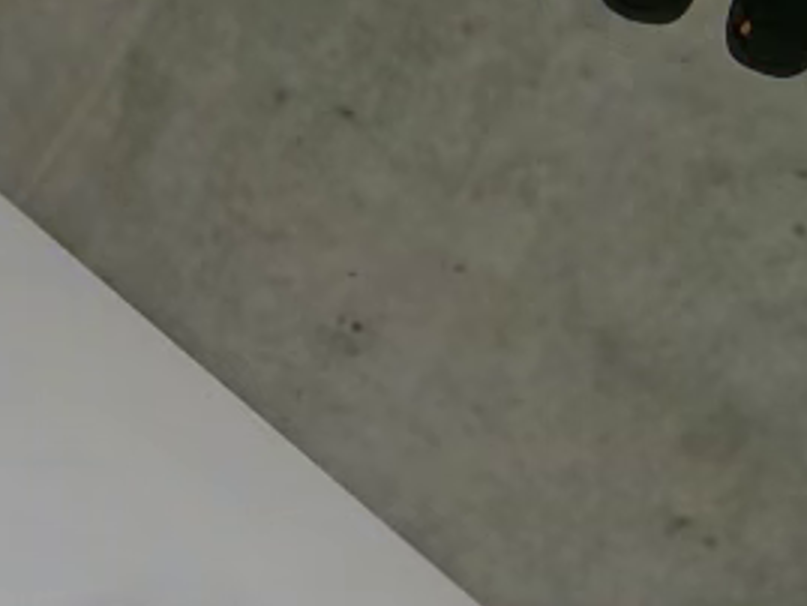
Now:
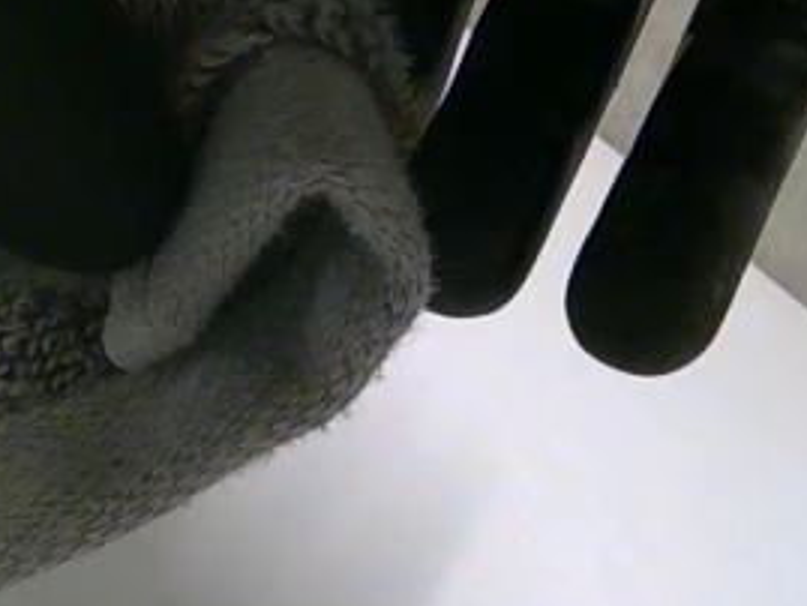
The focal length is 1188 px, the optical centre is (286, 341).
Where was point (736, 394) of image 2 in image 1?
out of view
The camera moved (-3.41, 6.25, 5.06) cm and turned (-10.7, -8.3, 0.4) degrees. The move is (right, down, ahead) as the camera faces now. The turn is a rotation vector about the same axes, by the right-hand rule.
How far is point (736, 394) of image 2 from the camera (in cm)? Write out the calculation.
Match in image 1: out of view, so can't triangulate
Depth by eye: about 45.0 cm
